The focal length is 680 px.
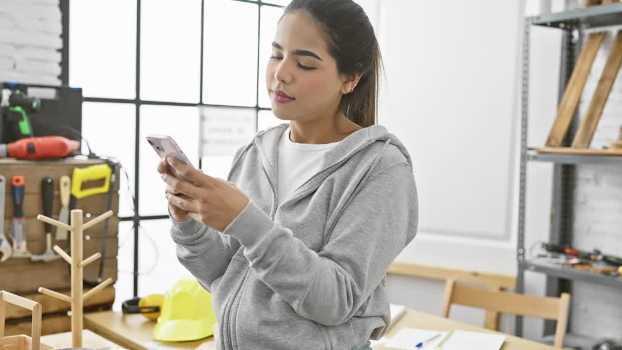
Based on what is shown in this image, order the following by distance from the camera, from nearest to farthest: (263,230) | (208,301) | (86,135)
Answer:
1. (263,230)
2. (208,301)
3. (86,135)

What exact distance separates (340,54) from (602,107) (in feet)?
7.73

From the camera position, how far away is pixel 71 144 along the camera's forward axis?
248 centimetres

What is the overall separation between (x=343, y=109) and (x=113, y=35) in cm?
240

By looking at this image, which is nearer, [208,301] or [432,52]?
[208,301]

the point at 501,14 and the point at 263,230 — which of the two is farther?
the point at 501,14

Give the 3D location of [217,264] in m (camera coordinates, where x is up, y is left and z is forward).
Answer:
(-0.15, 0.16, 1.15)

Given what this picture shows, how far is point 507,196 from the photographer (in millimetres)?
3400

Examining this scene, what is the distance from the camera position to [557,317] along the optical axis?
8.11 ft

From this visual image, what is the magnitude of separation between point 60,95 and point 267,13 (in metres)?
1.60

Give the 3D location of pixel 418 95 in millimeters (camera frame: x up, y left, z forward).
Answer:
(417, -561, 3572)

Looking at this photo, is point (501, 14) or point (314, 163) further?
point (501, 14)

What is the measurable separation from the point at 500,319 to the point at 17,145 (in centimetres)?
243

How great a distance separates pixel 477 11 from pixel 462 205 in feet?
3.20

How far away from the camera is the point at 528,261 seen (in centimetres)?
320

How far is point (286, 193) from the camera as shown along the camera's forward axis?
1.15 metres

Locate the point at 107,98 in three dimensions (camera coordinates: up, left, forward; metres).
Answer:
(0.38, 1.00, 3.30)

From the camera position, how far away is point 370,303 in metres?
1.08

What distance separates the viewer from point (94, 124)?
3.26 metres

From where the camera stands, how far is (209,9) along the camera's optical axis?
369 centimetres

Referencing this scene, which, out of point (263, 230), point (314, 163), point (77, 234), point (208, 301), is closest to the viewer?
point (263, 230)

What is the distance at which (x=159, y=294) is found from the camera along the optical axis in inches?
93.5

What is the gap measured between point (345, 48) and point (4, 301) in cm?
101
